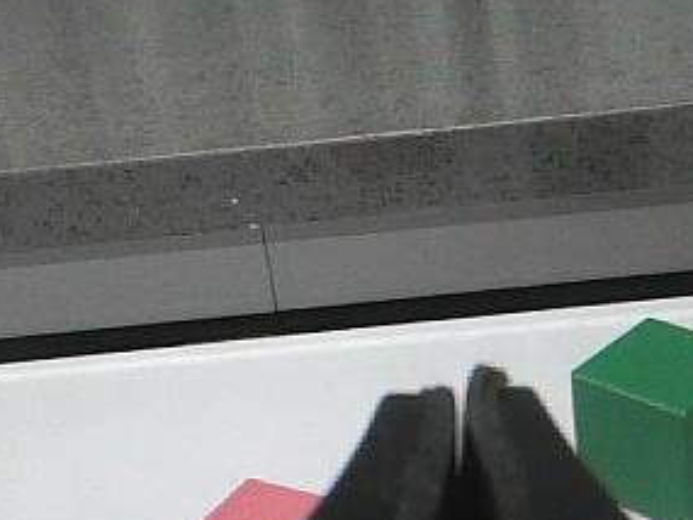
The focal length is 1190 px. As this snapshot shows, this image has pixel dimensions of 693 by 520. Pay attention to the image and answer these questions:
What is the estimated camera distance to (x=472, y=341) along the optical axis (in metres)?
0.548

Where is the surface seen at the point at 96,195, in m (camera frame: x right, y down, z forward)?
(-0.113, -0.030, 0.554)

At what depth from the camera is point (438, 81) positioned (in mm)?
597

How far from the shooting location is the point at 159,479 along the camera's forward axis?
0.488 metres

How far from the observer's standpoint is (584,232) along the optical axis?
0.555 meters

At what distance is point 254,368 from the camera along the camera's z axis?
558 millimetres

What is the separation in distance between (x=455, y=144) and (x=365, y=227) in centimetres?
6.2

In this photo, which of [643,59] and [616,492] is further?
[643,59]

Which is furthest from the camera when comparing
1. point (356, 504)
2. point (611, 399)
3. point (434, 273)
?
point (434, 273)

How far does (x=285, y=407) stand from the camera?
52.2 cm

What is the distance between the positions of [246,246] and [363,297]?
6.2 cm

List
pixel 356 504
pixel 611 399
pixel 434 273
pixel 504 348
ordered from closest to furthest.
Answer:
1. pixel 356 504
2. pixel 611 399
3. pixel 504 348
4. pixel 434 273

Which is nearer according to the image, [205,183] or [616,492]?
[616,492]

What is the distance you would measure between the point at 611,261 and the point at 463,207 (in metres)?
0.079

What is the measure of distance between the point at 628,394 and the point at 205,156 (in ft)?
0.757

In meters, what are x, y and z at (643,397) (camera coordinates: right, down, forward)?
(0.100, 0.046, 0.398)

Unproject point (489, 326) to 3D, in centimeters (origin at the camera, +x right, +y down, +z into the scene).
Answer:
(6.7, 3.1, 55.7)

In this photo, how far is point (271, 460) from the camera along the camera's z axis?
488 mm

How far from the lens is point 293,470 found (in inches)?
18.93

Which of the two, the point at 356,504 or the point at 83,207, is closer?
the point at 356,504

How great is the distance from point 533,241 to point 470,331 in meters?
0.052

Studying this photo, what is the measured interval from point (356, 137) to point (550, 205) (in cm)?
9.6

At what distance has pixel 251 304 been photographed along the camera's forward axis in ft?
1.933
